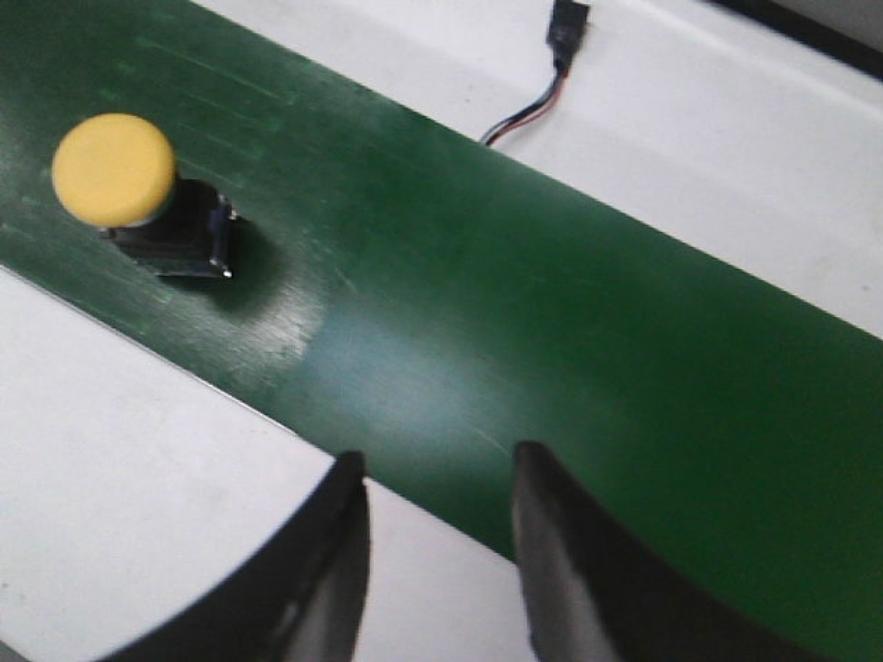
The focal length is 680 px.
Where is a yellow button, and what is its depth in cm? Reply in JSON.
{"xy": [115, 159], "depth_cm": 21.3}
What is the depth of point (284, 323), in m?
0.278
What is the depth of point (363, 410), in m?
0.269
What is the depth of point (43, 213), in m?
0.292
